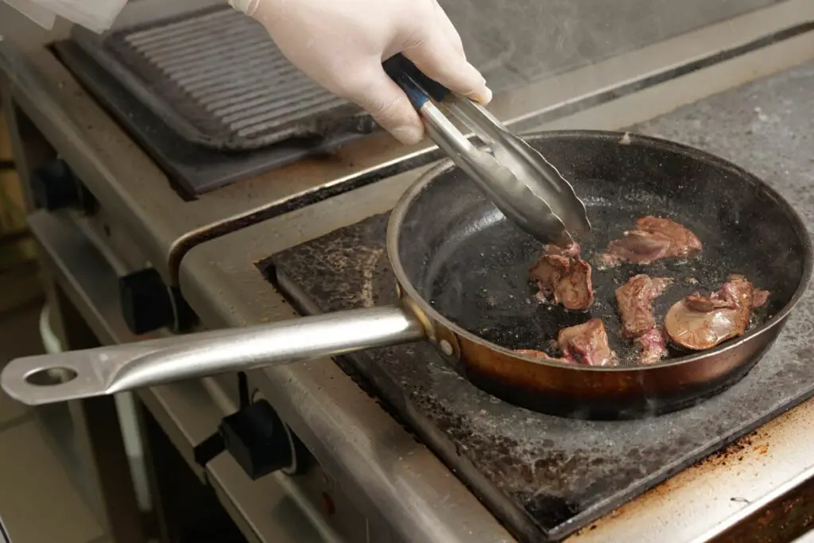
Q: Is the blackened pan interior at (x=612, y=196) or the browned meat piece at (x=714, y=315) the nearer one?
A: The browned meat piece.
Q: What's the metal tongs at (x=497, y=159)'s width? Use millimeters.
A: 41 mm.
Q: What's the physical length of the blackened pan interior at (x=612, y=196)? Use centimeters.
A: 28.4 cm.
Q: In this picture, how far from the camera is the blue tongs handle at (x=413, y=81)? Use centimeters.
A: 92.6 cm.
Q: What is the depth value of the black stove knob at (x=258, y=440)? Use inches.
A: 33.6 in.
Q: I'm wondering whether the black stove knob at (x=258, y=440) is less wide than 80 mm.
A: Yes.
